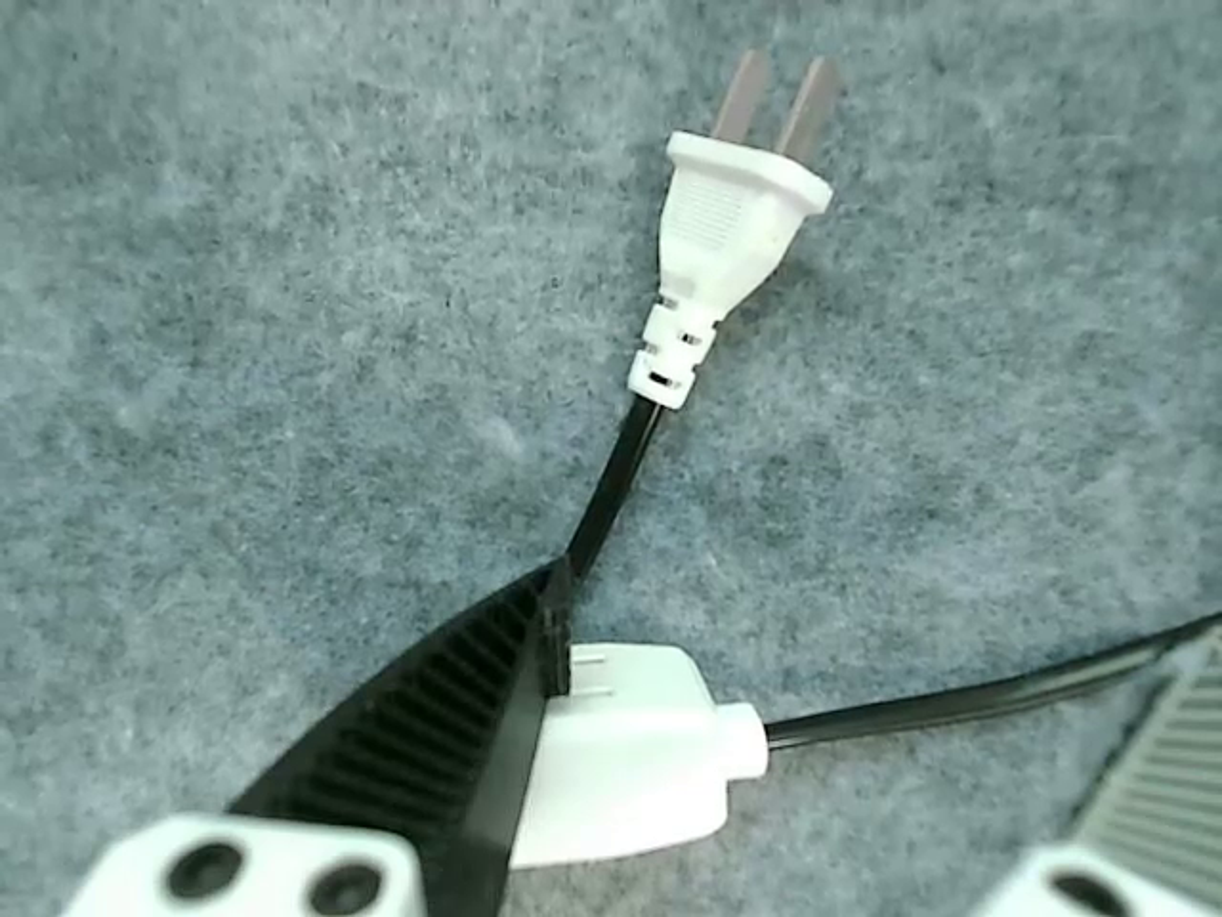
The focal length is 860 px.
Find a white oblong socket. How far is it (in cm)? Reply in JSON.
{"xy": [631, 753], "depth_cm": 11.4}
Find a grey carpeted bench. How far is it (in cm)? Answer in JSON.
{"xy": [251, 342], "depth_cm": 14.2}
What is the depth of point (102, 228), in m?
0.14
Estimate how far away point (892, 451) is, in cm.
13.5
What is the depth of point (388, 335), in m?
0.14
